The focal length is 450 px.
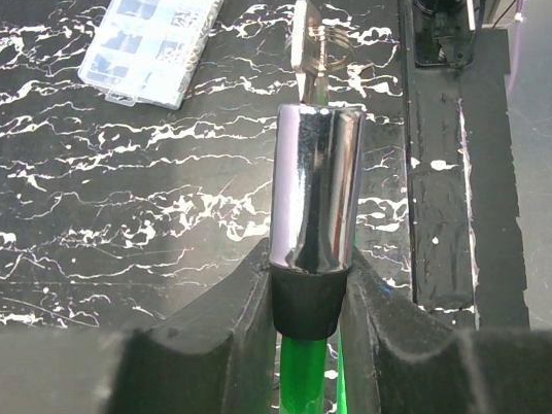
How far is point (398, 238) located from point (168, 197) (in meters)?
0.287

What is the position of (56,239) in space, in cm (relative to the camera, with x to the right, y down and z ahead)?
(-27.8, 4.1, 59.1)

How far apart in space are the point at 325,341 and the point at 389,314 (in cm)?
3.4

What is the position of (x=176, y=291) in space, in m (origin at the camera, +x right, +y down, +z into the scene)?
(-0.116, 0.100, 0.541)

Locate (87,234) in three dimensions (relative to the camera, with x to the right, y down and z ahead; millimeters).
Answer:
(-237, 34, 583)

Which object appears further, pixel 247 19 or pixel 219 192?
pixel 247 19

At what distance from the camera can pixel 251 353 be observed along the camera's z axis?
0.086 meters

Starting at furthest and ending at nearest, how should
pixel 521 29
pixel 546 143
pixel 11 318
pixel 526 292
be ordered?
1. pixel 11 318
2. pixel 521 29
3. pixel 546 143
4. pixel 526 292

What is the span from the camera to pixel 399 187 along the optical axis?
515mm

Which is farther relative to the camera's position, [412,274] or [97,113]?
[97,113]

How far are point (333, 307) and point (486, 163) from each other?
461 mm

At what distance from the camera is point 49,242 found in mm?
592

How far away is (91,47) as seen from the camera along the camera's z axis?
23.77 inches

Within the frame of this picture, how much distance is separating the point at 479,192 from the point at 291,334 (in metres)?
0.450

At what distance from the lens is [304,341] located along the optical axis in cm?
11.1

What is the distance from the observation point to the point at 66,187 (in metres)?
0.605

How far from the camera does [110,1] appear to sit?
667 millimetres

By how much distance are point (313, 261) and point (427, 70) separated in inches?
19.97

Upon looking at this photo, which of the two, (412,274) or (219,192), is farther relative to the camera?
(219,192)

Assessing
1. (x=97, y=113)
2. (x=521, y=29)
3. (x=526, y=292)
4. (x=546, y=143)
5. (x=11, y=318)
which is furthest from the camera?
(x=97, y=113)

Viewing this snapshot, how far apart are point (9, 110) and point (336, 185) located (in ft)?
2.250

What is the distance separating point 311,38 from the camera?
10.3 centimetres

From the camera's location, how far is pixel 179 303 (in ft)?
1.761
